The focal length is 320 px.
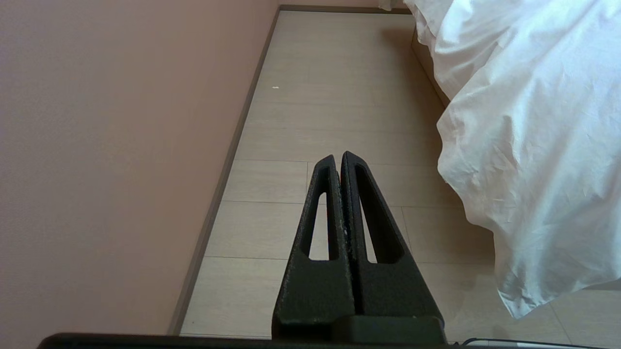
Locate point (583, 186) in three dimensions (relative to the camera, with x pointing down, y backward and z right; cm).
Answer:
(1.2, -42.5, 36.5)

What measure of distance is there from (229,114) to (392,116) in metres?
0.67

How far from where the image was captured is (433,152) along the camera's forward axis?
1162 millimetres

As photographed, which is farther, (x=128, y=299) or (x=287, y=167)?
(x=287, y=167)

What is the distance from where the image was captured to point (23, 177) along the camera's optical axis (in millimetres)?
311

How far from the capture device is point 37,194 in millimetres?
327

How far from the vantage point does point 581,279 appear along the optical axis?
0.50m

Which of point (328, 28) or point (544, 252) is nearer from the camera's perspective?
point (544, 252)

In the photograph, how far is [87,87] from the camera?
394 mm

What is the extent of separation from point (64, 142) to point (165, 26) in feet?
1.10

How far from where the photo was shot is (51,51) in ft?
1.11

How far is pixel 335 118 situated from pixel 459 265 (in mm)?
729

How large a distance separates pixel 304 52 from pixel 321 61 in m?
0.14

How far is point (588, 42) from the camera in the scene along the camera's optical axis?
431mm

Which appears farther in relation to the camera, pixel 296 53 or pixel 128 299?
pixel 296 53

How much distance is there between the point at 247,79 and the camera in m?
1.28

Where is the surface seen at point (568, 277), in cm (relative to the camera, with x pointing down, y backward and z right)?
(16.3, -51.4, 41.8)
